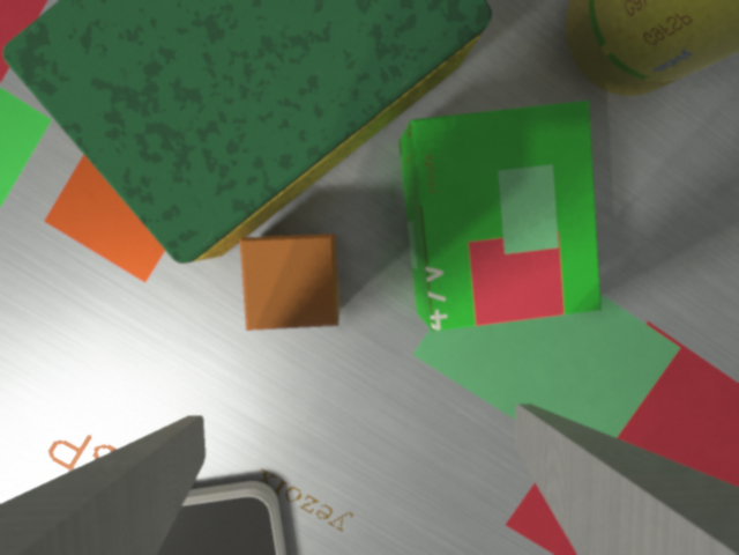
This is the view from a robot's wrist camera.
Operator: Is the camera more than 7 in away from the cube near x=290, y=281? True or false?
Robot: false
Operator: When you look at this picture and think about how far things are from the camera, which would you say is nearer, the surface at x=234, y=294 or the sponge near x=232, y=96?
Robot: the sponge near x=232, y=96
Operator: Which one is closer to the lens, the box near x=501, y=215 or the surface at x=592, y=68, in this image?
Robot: the box near x=501, y=215
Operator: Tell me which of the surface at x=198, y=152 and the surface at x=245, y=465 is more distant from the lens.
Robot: the surface at x=245, y=465
